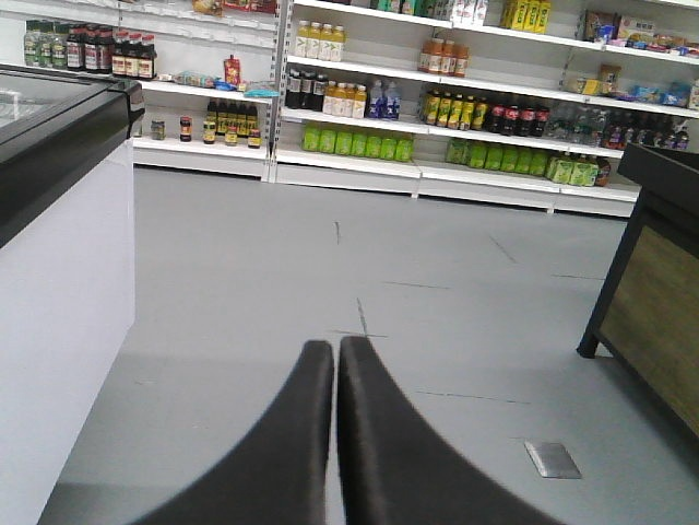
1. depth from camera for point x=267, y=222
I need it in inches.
About 102.2 in
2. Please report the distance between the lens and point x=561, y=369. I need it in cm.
About 181.6 cm
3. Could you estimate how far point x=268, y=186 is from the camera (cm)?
About 309.6 cm
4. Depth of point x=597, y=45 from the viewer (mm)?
About 3113 mm
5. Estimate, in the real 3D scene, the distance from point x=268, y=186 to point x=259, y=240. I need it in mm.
About 757 mm
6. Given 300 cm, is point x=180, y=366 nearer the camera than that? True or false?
True
